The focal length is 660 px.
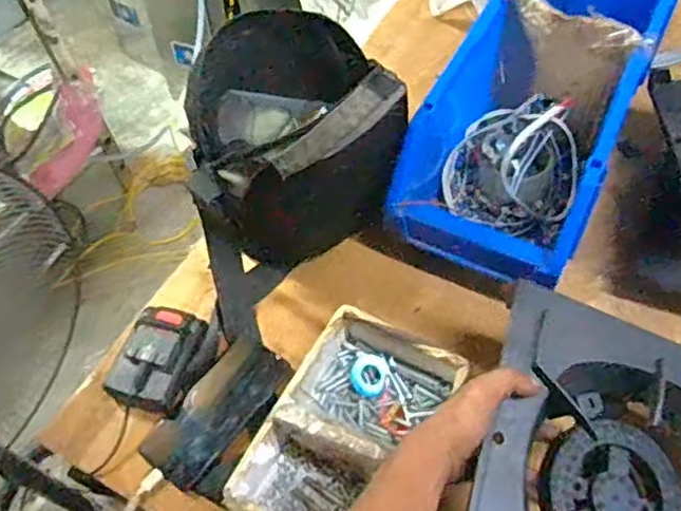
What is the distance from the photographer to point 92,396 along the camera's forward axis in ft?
2.362

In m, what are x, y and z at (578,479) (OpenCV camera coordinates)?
(0.210, 0.198, 0.570)

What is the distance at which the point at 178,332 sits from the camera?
2.352 ft

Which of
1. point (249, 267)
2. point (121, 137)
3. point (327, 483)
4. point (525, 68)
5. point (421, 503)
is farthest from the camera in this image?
point (121, 137)

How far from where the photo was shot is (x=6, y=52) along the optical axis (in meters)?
2.393

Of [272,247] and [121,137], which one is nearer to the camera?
[272,247]

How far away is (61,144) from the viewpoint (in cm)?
167.2

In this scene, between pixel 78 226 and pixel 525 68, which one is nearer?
pixel 525 68

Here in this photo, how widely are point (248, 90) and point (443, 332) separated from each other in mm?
339

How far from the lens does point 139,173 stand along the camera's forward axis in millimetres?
2111

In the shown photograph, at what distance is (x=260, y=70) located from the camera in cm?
69.4

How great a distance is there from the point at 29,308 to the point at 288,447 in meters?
1.406

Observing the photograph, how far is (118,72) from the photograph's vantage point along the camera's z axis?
230.4 centimetres

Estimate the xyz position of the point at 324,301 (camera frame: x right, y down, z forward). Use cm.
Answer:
(-1.8, 5.4, 77.6)

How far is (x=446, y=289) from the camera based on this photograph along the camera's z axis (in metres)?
0.763

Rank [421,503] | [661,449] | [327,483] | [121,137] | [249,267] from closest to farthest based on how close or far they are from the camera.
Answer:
[421,503] → [661,449] → [327,483] → [249,267] → [121,137]

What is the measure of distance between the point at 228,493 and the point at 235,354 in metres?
0.194

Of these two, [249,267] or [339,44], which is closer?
[339,44]

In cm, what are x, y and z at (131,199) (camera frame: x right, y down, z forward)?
(-62.2, -16.9, 201.2)

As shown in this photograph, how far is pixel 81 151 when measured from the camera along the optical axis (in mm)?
1714

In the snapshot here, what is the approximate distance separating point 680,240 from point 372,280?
347mm

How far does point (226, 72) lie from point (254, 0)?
3.846 feet

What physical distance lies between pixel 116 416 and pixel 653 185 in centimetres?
63.0
